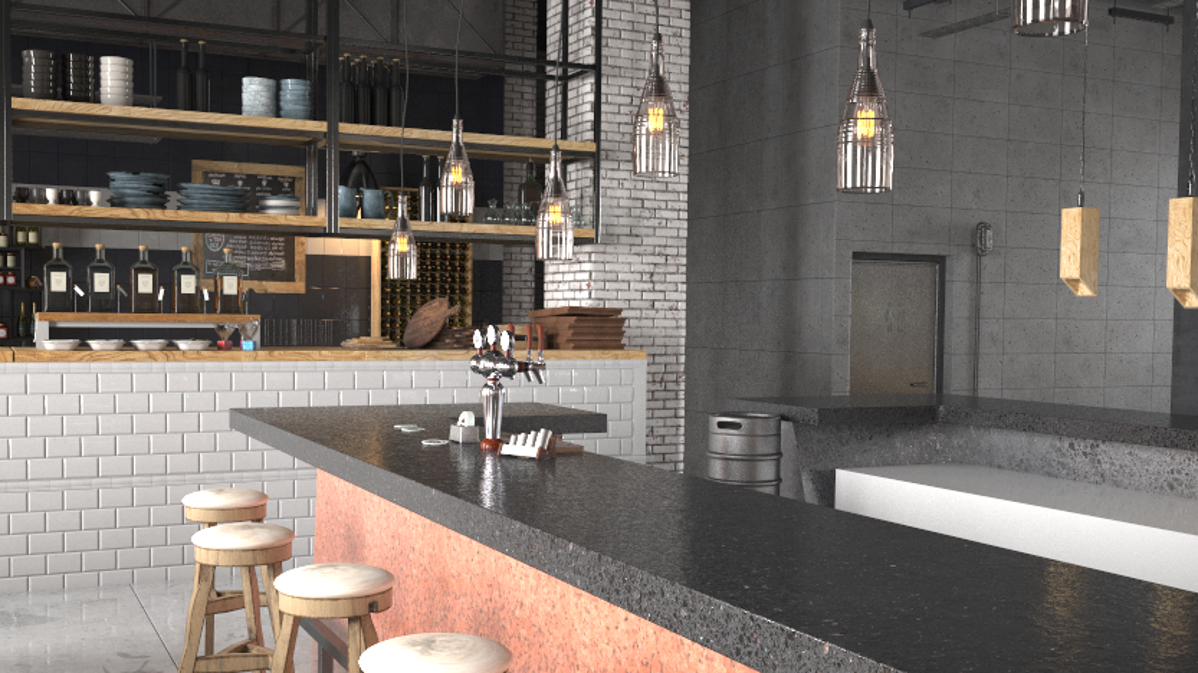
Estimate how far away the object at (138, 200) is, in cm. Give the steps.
Endpoints: (108, 200), (167, 201)
Physical size ≈ 36.7 cm
Size in pixels = √((167 - 108)² + (201 - 200)²) = 59 px
Focal length ≈ 1280 px
Distance = focal length · physical size / size in pixels = 1280 · 36.7 / 59 = 796.2 cm
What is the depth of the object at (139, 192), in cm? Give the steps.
Endpoints: (111, 192), (167, 194)
Physical size ≈ 34.5 cm
Size in pixels = √((167 - 111)² + (194 - 192)²) = 56 px
Distance = focal length · physical size / size in pixels = 1280 · 34.5 / 56 = 788.6 cm
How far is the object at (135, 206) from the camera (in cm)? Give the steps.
Endpoints: (112, 206), (165, 206)
Physical size ≈ 32.8 cm
Size in pixels = 165 - 112 = 53 px
Distance = focal length · physical size / size in pixels = 1280 · 32.8 / 53 = 792.2 cm
